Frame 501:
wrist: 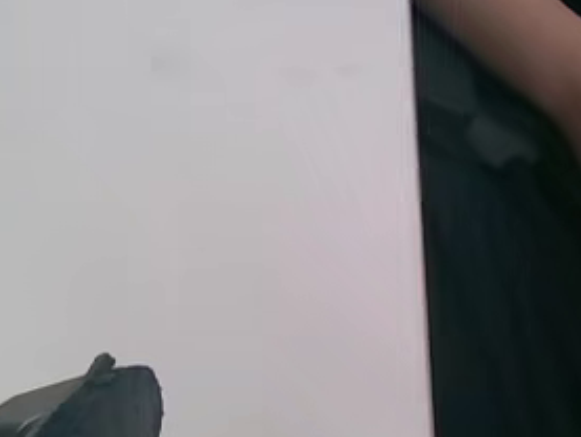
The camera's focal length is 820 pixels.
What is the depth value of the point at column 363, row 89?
Approx. 9.4 inches.
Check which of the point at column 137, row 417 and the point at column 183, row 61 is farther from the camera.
The point at column 183, row 61.
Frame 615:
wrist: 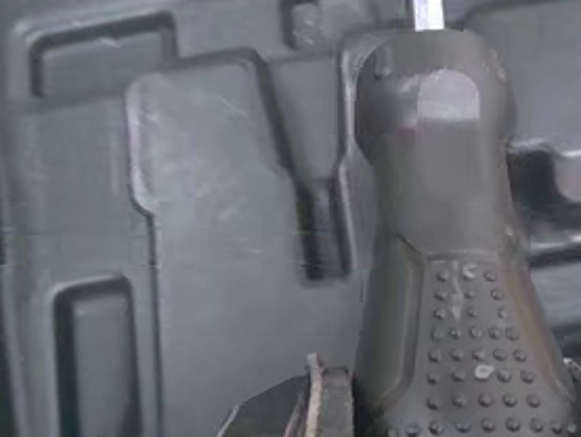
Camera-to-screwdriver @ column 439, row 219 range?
Approx. 3.3 inches.
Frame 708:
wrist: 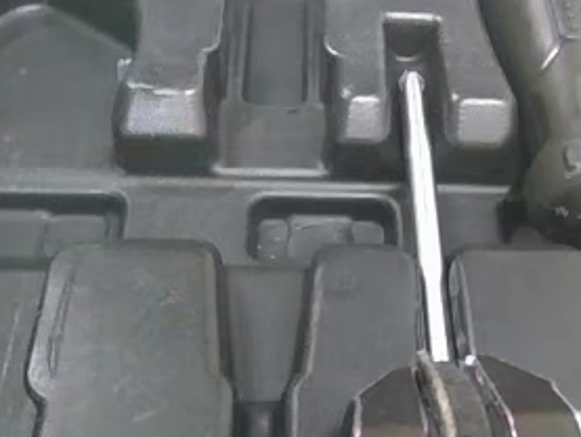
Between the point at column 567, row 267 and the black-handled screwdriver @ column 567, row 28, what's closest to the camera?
The point at column 567, row 267.
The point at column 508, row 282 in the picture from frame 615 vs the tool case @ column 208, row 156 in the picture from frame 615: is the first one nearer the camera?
Yes.
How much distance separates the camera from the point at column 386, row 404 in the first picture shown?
Approx. 6.5 inches.
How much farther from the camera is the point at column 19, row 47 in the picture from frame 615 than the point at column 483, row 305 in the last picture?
2.1 inches.
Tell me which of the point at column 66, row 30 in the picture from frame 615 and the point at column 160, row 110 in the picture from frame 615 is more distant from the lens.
The point at column 66, row 30 in the picture from frame 615.
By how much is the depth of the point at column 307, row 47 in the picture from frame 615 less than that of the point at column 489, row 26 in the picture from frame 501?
15.3 inches.
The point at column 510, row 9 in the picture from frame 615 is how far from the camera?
Approx. 5.3 inches.
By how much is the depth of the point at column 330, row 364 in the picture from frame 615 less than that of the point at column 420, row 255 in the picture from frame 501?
3.0 inches.
